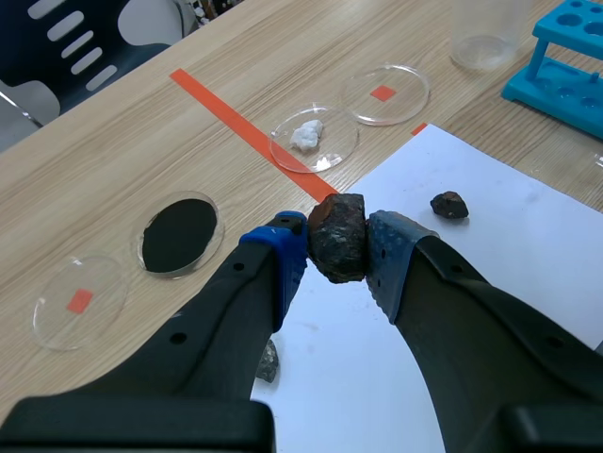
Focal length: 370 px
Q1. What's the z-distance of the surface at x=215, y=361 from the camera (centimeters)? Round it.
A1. It's roughly 8 cm from the lens.

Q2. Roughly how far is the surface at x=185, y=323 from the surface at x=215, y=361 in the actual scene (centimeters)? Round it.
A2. That's roughly 1 cm.

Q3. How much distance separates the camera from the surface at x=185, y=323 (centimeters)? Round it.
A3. Its depth is about 8 cm.

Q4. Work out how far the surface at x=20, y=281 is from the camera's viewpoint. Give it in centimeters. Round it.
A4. I'd estimate 35 cm.

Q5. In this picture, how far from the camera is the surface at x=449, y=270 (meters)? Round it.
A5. I'd say 0.10 m.

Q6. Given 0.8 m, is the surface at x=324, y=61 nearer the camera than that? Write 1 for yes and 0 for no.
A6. 1

